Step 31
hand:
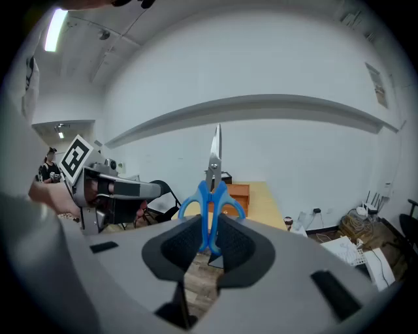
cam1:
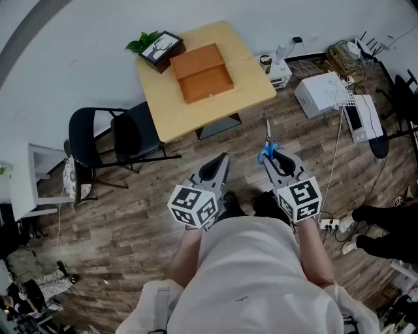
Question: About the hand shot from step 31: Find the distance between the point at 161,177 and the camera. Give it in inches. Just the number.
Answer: 55.4

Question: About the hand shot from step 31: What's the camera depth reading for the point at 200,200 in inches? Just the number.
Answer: 4.3

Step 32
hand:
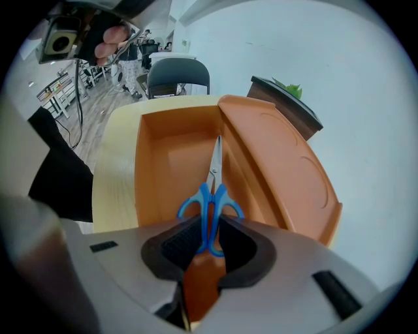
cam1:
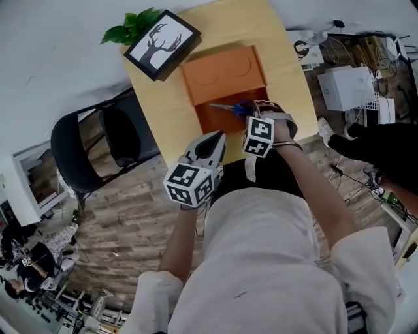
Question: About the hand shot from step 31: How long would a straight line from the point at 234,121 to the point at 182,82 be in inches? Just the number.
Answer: 26.1

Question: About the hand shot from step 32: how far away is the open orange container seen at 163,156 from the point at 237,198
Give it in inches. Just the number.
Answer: 5.3

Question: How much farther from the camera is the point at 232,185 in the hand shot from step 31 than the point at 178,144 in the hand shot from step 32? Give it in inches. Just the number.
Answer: 22.9

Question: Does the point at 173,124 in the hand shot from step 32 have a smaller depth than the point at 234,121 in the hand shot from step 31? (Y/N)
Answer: Y

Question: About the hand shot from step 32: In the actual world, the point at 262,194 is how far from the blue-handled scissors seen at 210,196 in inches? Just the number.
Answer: 2.7

